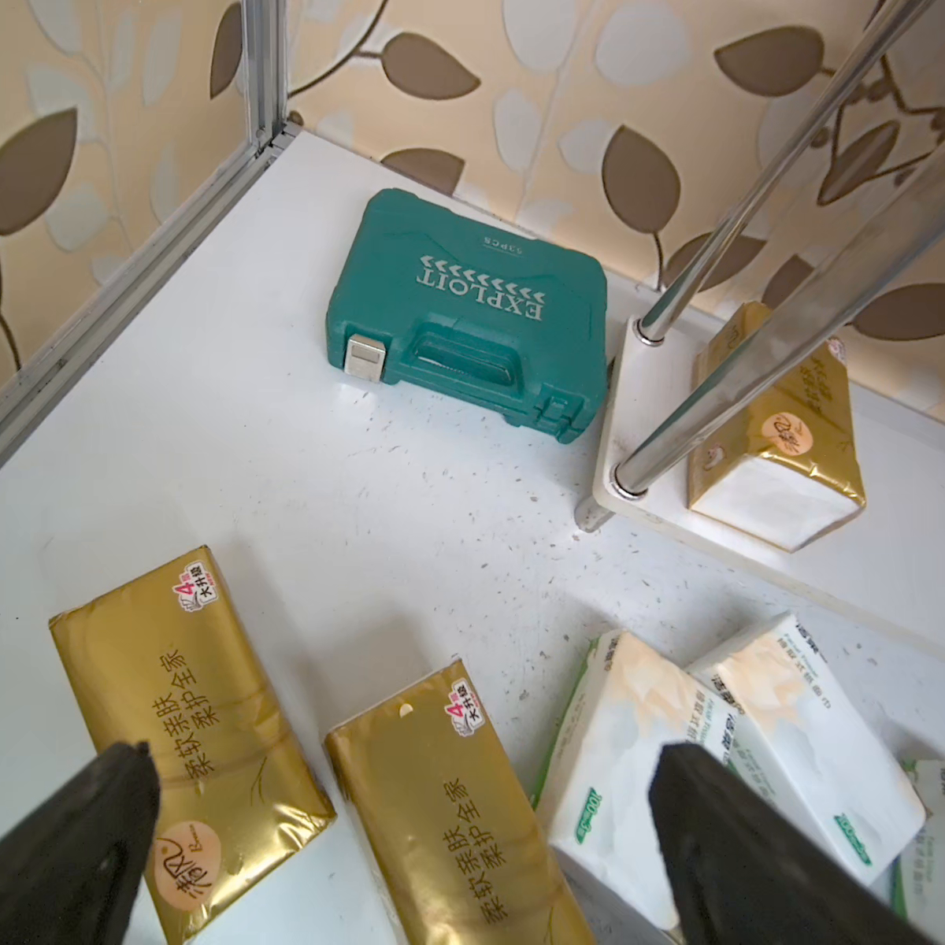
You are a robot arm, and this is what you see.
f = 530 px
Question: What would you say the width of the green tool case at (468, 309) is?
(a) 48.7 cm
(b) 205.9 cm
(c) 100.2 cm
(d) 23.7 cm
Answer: d

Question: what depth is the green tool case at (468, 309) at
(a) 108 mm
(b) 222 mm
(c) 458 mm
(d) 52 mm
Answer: c

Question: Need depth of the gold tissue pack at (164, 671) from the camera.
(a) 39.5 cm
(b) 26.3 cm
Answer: b

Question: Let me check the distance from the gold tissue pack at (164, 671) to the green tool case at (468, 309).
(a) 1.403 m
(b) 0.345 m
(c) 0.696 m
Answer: b

